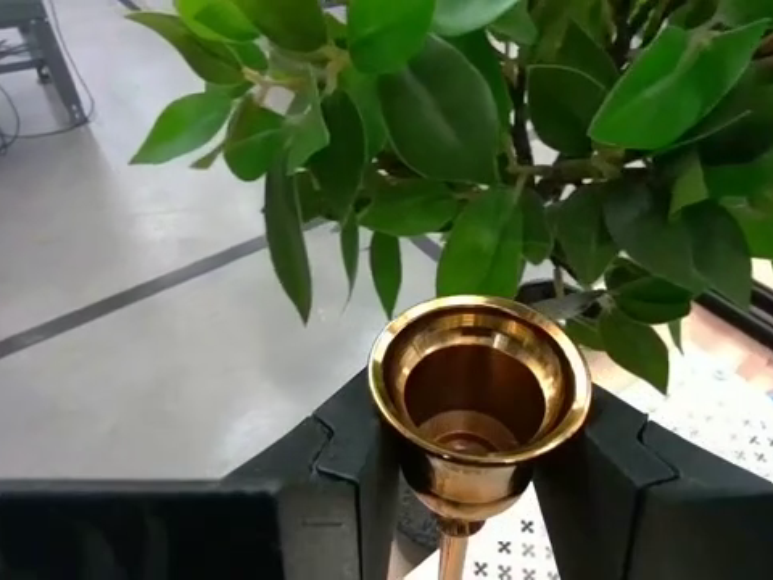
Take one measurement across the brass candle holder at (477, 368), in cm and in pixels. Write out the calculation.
Actual span: about 3.2 cm
Edges: (398, 456), (589, 384)
Span in the image = sqrt((589 - 398)^2 + (456 - 384)^2) = 204 px
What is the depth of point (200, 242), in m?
2.152
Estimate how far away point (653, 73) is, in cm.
11.4
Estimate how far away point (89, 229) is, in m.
2.132
